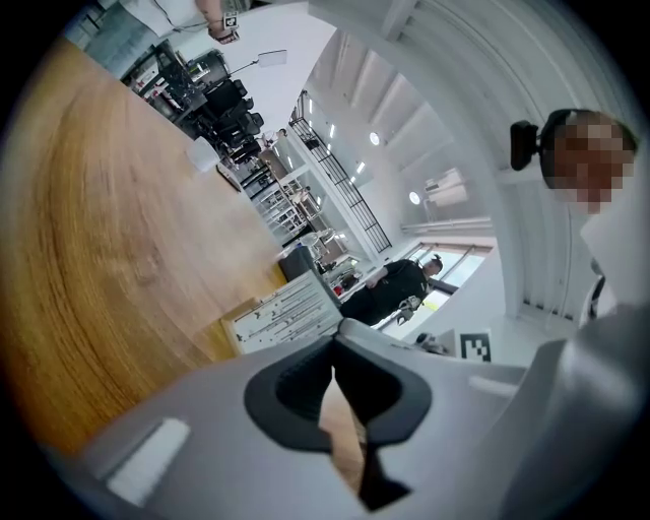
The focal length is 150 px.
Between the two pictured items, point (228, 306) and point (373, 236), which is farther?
point (373, 236)

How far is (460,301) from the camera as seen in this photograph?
2296 mm

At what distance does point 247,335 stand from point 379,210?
6.498m

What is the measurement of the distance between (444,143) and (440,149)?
0.238 m

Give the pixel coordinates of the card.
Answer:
[285,314]

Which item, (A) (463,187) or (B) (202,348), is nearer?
(B) (202,348)

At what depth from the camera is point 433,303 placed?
3.072 m

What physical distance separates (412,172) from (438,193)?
1154 millimetres

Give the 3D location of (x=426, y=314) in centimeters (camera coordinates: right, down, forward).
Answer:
(219.6, 121.8, 296.8)

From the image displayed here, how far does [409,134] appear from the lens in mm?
3609

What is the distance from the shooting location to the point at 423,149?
11.869 feet

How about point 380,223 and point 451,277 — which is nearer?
point 451,277

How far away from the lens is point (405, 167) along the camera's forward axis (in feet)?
15.107

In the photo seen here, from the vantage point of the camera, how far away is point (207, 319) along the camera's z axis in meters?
0.160

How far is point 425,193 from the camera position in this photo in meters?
4.531

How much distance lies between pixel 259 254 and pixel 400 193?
6.388 meters

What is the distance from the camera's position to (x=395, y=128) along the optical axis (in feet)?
12.506

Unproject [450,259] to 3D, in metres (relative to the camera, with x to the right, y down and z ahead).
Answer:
(3.547, -0.005, 3.735)
